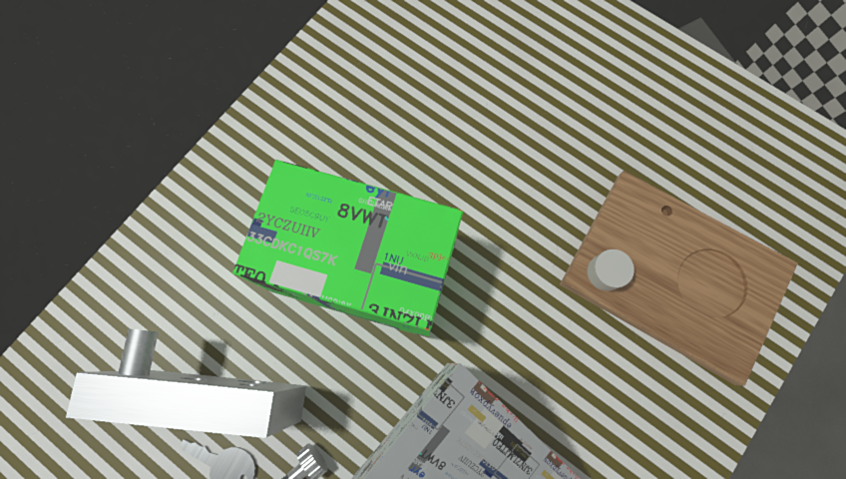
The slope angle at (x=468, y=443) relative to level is 45°.
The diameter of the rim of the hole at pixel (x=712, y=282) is 4.4 cm.
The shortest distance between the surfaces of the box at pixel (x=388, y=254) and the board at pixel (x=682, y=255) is 7.2 cm.
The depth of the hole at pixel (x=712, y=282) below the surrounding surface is 0.4 cm.
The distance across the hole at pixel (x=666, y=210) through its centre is 0.7 cm.
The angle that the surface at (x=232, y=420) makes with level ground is 0°.
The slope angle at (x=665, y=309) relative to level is 0°.
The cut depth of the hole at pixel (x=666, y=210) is 0.7 cm.
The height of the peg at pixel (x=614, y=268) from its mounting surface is 1.5 cm.
